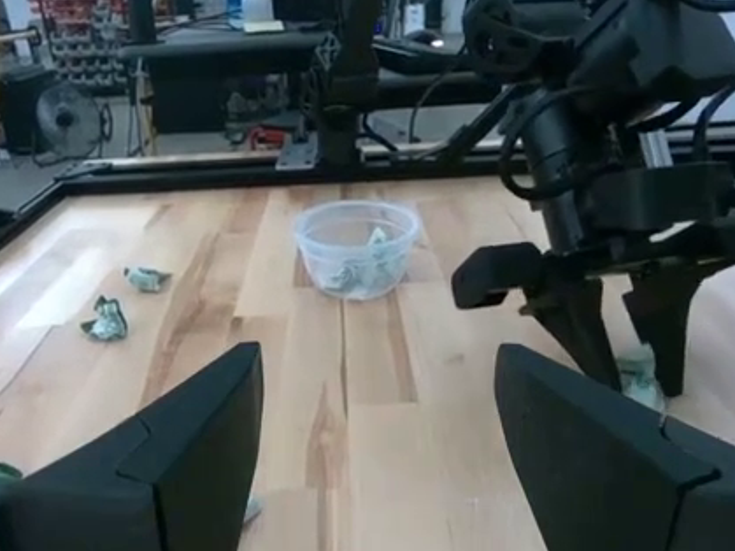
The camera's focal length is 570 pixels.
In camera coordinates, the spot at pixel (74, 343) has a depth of 41.2 centimetres.
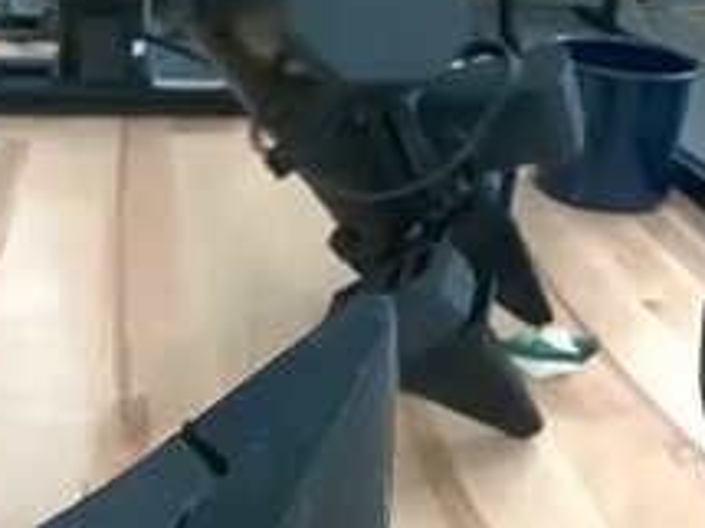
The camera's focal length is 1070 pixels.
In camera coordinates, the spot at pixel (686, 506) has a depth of 39.1 centimetres.
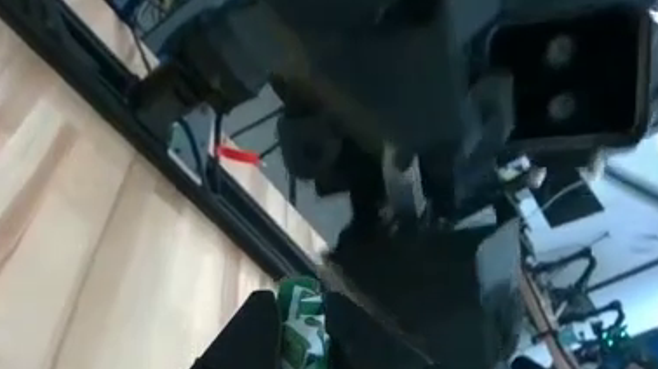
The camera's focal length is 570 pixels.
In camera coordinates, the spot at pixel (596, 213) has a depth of 388.4 centimetres.
